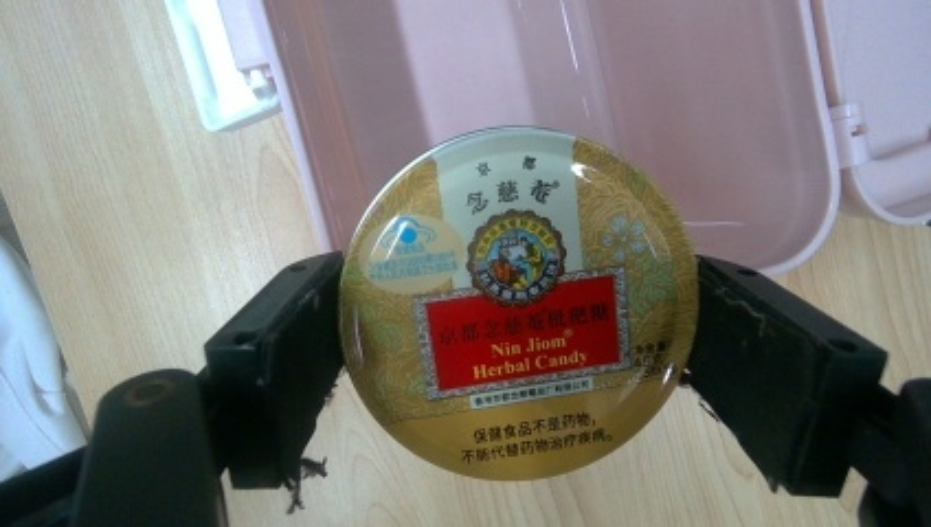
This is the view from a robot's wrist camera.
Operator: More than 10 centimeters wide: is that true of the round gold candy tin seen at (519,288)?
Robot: nope
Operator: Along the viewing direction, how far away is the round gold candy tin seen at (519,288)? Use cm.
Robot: around 8 centimeters
